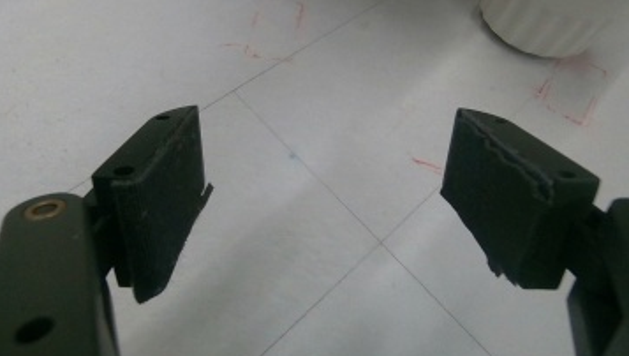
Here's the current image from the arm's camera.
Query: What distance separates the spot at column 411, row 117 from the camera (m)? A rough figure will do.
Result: 0.18 metres
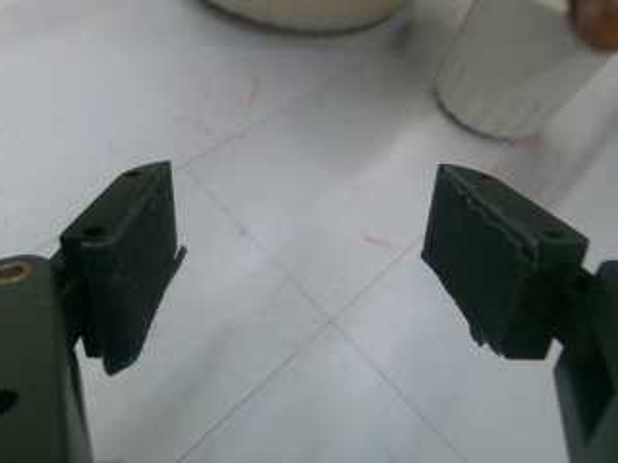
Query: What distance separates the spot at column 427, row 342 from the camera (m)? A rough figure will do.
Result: 0.16 metres
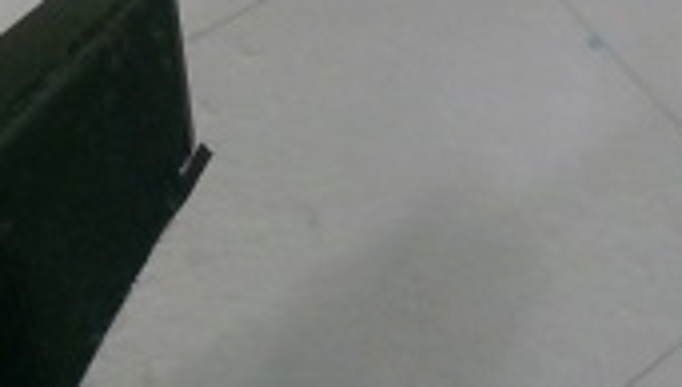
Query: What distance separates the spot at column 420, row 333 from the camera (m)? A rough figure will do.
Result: 0.14 metres
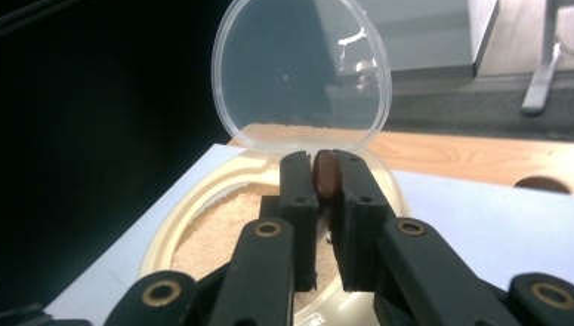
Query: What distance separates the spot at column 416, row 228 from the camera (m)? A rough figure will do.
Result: 0.07 metres
